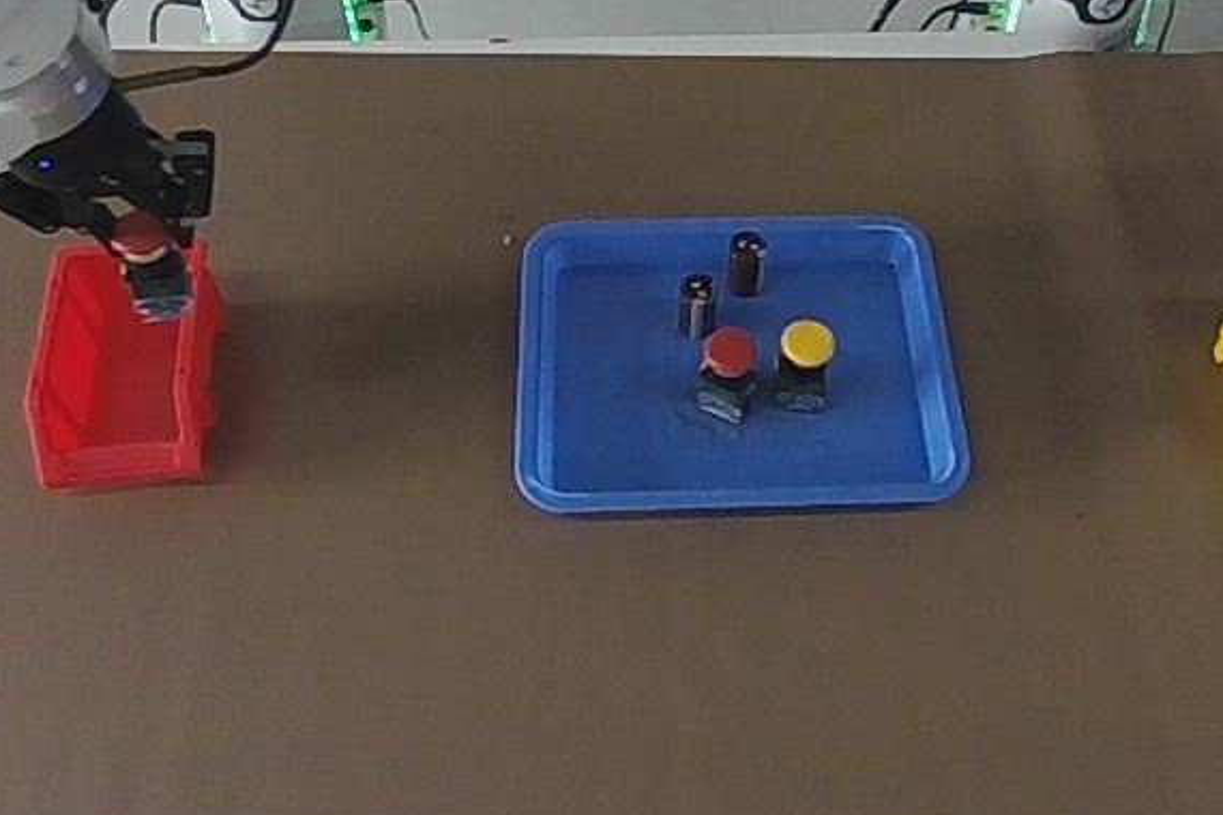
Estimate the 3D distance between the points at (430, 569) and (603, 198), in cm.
36.4
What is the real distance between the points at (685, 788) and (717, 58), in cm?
67.4
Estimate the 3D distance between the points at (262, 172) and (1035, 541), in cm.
71.3
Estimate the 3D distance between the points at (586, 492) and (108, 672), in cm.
34.4
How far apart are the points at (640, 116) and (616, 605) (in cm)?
47.5
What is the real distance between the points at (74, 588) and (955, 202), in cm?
75.8
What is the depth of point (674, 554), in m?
0.947
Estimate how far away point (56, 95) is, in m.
0.647
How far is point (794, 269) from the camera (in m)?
1.099
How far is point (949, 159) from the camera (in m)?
1.174
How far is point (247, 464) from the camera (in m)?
0.984
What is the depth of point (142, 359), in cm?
103.1
